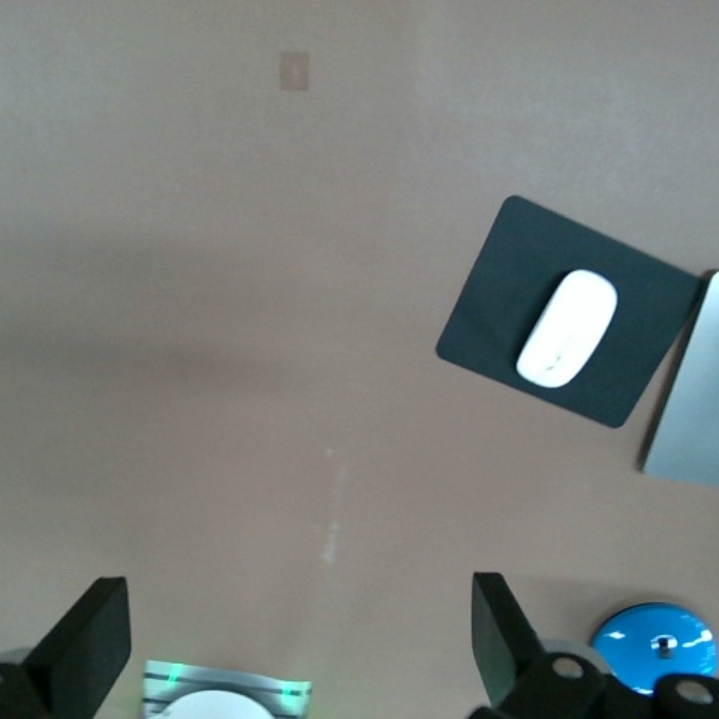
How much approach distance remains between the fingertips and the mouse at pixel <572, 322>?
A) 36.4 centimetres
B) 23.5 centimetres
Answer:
A
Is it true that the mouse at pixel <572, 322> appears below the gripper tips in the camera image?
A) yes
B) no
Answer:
B
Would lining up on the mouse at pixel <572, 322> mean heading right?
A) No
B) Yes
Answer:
B
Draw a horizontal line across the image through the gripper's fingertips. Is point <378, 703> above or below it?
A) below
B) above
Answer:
A
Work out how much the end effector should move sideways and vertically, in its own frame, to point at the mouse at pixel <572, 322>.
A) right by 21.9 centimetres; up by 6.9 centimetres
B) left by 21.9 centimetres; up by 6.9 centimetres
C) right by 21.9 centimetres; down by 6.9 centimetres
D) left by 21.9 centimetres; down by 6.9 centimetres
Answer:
A
